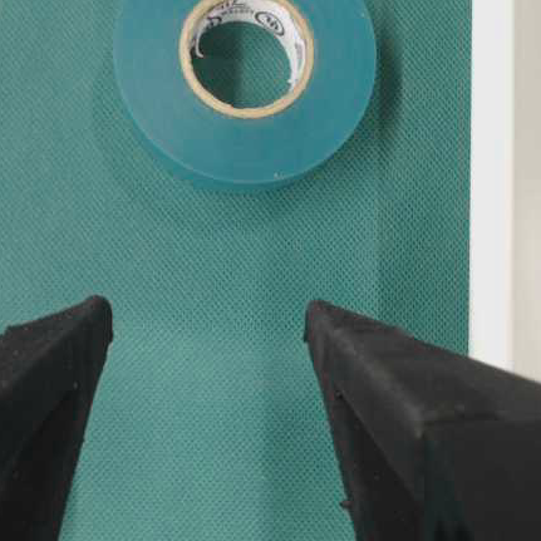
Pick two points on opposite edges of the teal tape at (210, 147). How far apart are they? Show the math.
Physical size ≈ 6.9 cm
Edges: (118, 85), (372, 85)
Size in the image = 372 - 118 = 254 px
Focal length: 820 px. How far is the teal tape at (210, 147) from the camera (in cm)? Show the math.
Depth = focal length · physical size / size in the image = 820 · 6.9 / 254 = 22.3 cm
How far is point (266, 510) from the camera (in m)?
0.232
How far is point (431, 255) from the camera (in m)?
0.241
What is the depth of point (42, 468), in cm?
12.4
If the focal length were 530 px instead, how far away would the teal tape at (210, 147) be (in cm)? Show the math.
Depth = focal length · physical size / size in the image = 530 · 6.9 / 254 = 14.4 cm
